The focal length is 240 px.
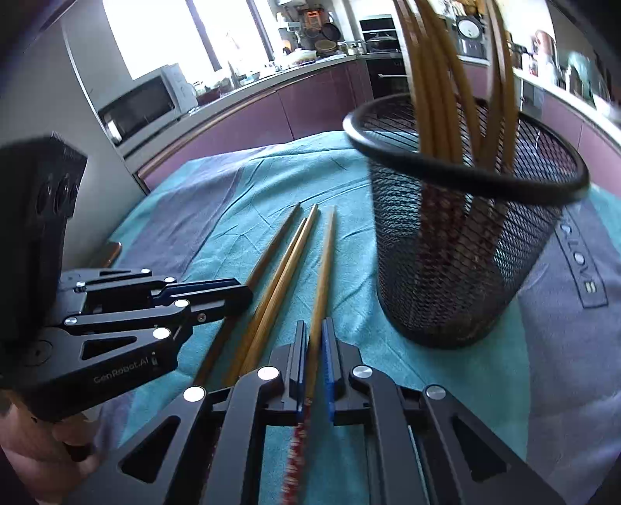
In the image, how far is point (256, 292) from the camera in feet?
0.51

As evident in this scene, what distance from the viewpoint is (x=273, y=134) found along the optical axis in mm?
897

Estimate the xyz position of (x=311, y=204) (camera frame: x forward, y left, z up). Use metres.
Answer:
(0.198, 0.001, 0.055)

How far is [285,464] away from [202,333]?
98 millimetres

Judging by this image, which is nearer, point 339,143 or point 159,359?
point 159,359

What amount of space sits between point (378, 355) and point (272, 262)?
9.7 cm

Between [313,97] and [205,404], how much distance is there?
146.1 centimetres

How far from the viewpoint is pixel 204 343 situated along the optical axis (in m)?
0.14

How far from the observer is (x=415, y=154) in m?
0.04

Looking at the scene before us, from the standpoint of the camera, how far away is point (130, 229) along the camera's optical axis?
0.976ft

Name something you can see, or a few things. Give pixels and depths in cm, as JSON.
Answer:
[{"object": "microwave", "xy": [144, 105], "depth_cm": 51.5}]

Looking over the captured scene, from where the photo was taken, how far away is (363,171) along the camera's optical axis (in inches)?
8.14

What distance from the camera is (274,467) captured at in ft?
0.28

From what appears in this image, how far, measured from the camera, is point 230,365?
0.404 feet

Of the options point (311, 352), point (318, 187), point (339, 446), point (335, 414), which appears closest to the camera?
point (335, 414)

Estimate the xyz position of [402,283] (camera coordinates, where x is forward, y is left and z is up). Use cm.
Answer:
(9.1, -3.6, -0.6)

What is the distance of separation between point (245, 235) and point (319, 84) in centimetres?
145.8

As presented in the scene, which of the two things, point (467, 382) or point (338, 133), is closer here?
point (467, 382)
